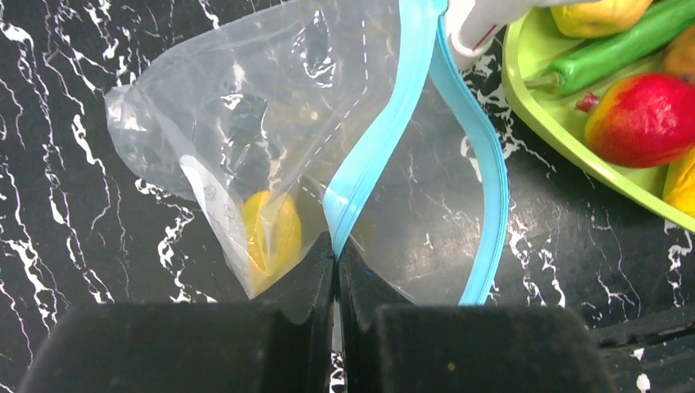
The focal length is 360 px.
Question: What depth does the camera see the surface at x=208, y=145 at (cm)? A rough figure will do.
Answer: Roughly 33 cm from the viewpoint.

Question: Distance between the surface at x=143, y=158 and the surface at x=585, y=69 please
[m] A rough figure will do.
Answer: I'd say 0.40 m.

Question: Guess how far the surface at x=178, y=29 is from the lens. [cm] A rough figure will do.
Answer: Looks like 35 cm.

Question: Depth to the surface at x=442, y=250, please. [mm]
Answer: It's about 341 mm away.

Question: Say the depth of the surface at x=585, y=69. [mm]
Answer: About 292 mm from the camera.

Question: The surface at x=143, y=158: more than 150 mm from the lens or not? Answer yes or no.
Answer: yes

